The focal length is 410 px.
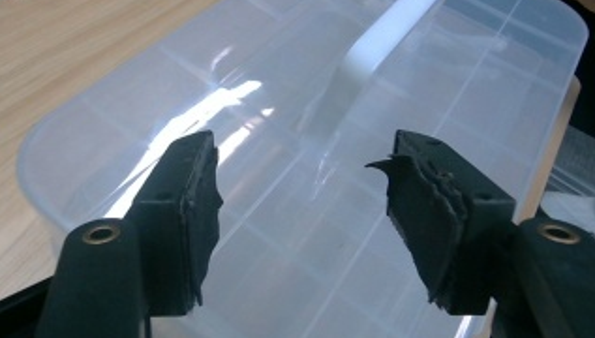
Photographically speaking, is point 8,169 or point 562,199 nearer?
point 8,169

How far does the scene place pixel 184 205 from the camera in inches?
3.09

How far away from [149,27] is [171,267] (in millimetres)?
438

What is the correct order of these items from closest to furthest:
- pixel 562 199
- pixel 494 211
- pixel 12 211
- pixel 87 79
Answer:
pixel 494 211, pixel 12 211, pixel 87 79, pixel 562 199

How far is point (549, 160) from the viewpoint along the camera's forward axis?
46.6cm

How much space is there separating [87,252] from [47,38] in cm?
44.4

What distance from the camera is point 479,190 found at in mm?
83

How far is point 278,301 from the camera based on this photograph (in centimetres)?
31.2

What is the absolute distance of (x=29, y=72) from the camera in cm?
38.5

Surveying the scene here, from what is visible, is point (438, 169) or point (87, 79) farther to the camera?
point (87, 79)

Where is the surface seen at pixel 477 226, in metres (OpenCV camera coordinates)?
(0.034, 0.011, 0.080)

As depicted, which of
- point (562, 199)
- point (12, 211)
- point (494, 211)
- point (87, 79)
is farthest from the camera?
point (562, 199)

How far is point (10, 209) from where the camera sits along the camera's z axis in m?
0.31

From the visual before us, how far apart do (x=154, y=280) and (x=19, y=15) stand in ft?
1.57

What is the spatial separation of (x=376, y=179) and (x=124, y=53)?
0.962 feet

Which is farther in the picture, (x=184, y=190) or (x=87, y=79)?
(x=87, y=79)

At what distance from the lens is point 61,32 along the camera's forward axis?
421 mm

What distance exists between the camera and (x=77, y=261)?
0.207 feet

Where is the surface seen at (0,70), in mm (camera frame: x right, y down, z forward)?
(-292, -97, 379)

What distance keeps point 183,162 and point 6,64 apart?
406 mm

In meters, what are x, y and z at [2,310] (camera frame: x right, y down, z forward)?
(-0.047, 0.023, 0.062)

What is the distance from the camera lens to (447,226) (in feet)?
0.28

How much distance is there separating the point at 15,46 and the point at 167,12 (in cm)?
16.6
